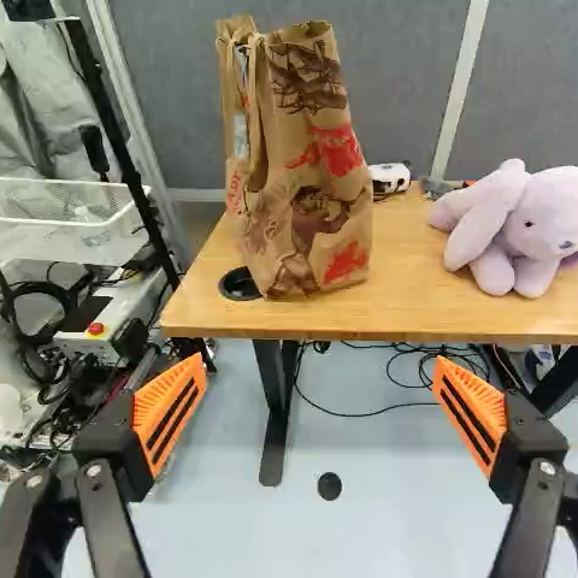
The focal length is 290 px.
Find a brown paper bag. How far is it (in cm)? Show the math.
Position in the image: (314, 182)
Edge pixels: (289, 26), (304, 295)
Size in the image = √((304 - 289)² + (295 - 26)²) = 269 px
Actual size ≈ 29.5 cm
Depth = focal length × actual size / size in the image = 290 × 29.5 / 269 = 31.8 cm
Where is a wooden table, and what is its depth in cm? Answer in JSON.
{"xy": [408, 278], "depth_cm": 49.7}
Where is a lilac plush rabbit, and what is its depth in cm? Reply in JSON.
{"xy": [543, 223], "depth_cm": 38.1}
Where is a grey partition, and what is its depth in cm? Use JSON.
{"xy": [408, 59], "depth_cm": 70.4}
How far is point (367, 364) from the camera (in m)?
1.201
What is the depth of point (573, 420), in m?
0.991
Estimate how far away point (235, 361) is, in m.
1.223
